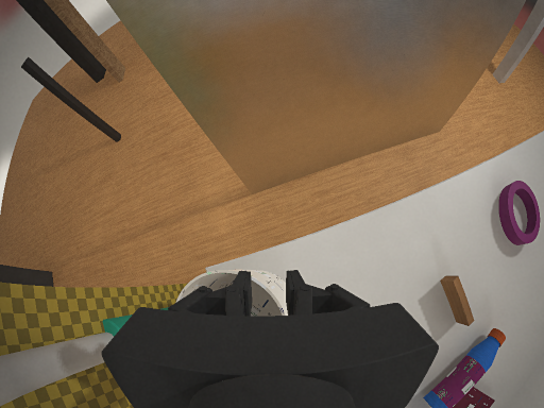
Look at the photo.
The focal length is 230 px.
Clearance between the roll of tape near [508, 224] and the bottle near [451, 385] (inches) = 5.4
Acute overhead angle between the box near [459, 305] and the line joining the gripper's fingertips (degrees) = 65
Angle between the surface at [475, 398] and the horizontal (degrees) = 0
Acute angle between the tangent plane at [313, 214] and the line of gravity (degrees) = 90
